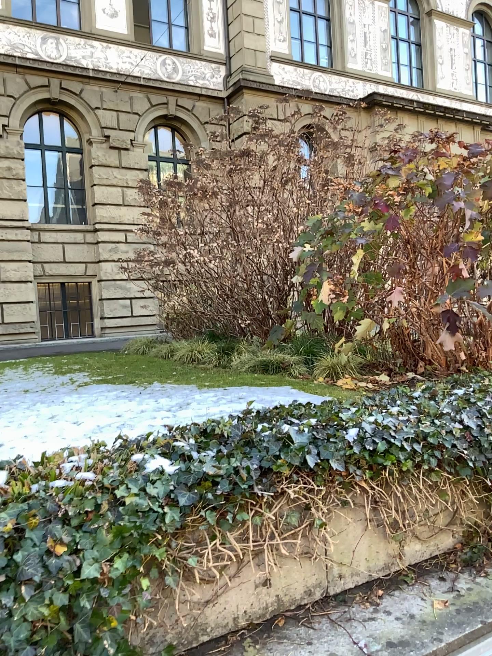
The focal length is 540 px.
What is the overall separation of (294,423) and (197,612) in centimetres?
76

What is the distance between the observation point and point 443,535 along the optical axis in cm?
227

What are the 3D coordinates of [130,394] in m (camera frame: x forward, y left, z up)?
(4.03, 0.85, -0.55)

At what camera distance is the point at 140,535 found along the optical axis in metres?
1.49

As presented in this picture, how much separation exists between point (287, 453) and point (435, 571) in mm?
805

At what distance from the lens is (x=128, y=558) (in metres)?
1.45

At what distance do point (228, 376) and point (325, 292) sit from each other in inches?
54.8

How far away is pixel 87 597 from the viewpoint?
1.36 meters

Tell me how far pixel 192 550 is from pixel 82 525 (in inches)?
14.6

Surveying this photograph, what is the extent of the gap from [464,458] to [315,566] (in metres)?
0.76

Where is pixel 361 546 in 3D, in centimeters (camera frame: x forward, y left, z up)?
(206, -44, -85)

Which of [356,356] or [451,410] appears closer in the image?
[451,410]

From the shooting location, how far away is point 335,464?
6.40 feet

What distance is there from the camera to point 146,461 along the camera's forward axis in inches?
72.2

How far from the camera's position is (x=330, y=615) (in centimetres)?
186

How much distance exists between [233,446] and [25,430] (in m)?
1.63

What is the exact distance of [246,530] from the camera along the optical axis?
176cm

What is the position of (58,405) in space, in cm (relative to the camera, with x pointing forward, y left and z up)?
(375, 128, -58)

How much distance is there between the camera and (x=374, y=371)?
464 centimetres
